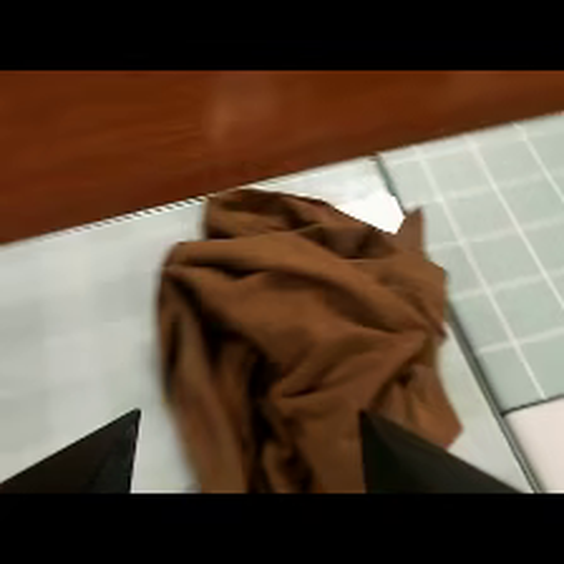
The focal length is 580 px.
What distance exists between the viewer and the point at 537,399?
42.2cm

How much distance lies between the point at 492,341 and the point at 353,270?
11.9 cm

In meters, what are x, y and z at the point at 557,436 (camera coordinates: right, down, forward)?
(0.220, 0.087, 0.409)

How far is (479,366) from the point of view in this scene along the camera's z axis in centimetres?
43.6

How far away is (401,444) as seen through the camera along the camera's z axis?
0.163 meters

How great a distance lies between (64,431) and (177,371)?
8.8cm

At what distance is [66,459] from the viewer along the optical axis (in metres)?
0.149

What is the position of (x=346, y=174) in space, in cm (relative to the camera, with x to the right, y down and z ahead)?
(9.2, -12.6, 52.5)

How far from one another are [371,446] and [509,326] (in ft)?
1.040

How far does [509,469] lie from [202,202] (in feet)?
1.046

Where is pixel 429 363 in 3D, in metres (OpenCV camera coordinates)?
(0.138, 0.038, 0.432)

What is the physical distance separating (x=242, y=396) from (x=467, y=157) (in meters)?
0.313

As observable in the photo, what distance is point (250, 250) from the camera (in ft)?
1.488

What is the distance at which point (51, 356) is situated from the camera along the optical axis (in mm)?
428

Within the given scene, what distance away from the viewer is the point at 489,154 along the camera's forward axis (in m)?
0.532

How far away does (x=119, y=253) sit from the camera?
474 mm

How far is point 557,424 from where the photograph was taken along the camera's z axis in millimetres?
413

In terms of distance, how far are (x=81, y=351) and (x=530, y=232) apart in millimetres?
380
